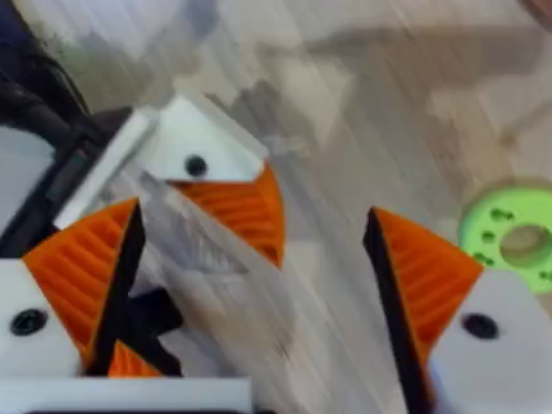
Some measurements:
* **the spot at column 281, row 326 depth:** 0.443 meters.
* **camera-to-spot at column 387, row 413 distance:** 0.453 meters.
* **measured depth of the spot at column 300, row 83:** 0.374 meters.
* **real distance the spot at column 281, row 326 to the spot at column 329, row 200:** 0.132 meters.
* **straight-line distance the spot at column 68, row 295 to the spot at column 300, row 83:** 0.285 meters.
* **depth reading for the spot at column 68, row 295:** 0.129 meters.
